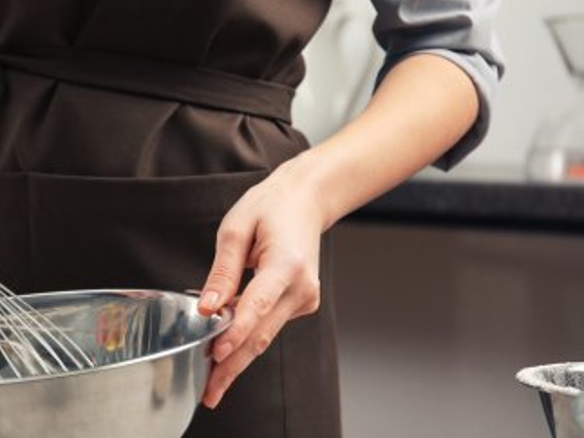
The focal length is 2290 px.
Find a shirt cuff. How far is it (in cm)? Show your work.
Pixel: (485, 98)
Opposite edges: (452, 49), (472, 151)
Size in the image = √((472 - 452)² + (151 - 49)²) = 104 px
Actual size ≈ 8.9 cm
Distance from the camera = focal length · actual size / size in the image = 2290 · 8.9 / 104 = 196.0 cm
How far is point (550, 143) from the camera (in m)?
3.149
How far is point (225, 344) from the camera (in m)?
1.626
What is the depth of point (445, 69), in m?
1.940
